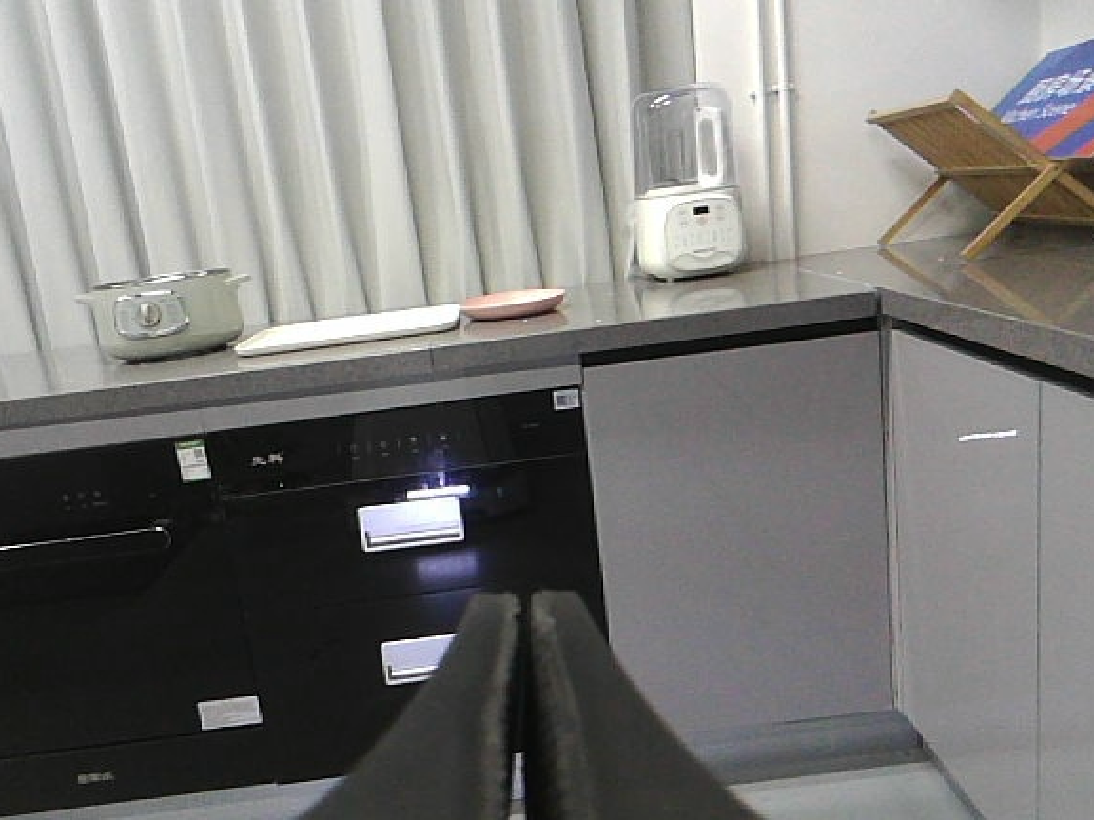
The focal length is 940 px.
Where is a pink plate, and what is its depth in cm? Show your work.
Position in the image: (524, 303)
Endpoints: (461, 309), (561, 299)
Span in the image = √((561 − 461)² + (309 − 299)²) = 100 px
Real span ≈ 17.9 cm
Distance = focal length × real span ÷ span in the image = 940 × 17.9 ÷ 100 = 168.3 cm
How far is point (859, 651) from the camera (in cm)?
160.6
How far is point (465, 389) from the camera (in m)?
1.469
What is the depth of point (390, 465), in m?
1.498
